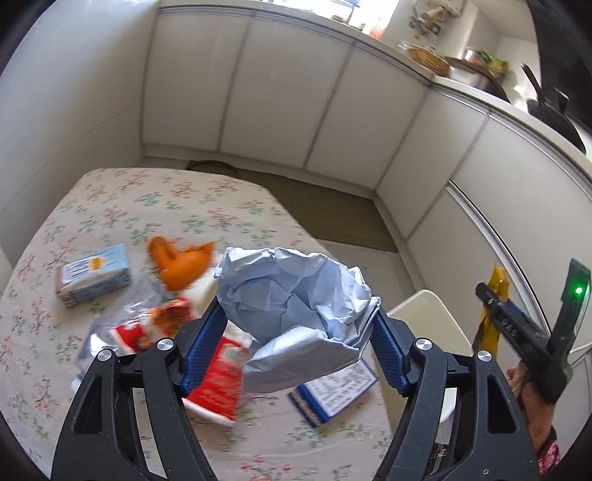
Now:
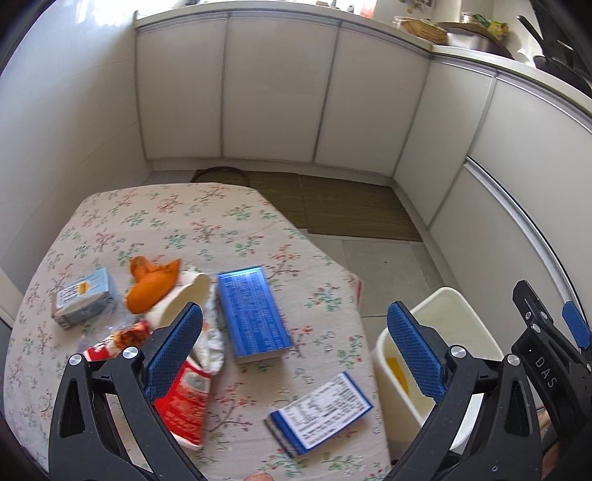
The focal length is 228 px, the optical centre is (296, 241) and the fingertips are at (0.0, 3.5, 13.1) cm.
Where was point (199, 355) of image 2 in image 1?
[233, 332]
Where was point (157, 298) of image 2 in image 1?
[193, 277]
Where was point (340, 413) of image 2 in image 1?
[354, 384]
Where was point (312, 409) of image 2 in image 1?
[331, 380]
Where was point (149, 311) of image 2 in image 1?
[185, 289]
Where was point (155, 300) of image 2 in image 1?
[192, 279]
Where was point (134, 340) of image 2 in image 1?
[173, 318]
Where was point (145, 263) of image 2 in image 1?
[166, 244]
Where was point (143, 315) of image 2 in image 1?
[178, 292]
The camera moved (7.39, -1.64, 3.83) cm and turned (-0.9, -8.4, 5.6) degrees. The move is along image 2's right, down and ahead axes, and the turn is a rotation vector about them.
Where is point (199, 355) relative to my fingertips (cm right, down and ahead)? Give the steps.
In image 1: (233, 332)
Lens distortion: too large to triangulate
Depth ≈ 19.7 cm
Right of the camera ≈ -9.9 cm
Down from the camera ≈ 11.5 cm
From the fingertips = (right, down, depth) − fingertips = (-9.9, 11.5, 19.7) − (0.0, 3.5, 13.1) = (-9.9, 8.0, 6.6) cm
Between the fingers? no
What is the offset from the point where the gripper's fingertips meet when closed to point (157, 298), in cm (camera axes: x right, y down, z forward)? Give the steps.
In image 1: (193, 277)
Lens distortion: too large to triangulate
Depth ≈ 19.6 cm
Right of the camera ≈ -14.2 cm
Down from the camera ≈ 5.8 cm
From the fingertips = (right, down, depth) − fingertips = (-14.2, 5.8, 19.6) − (0.0, 3.5, 13.1) = (-14.2, 2.3, 6.5) cm
Between the fingers? no
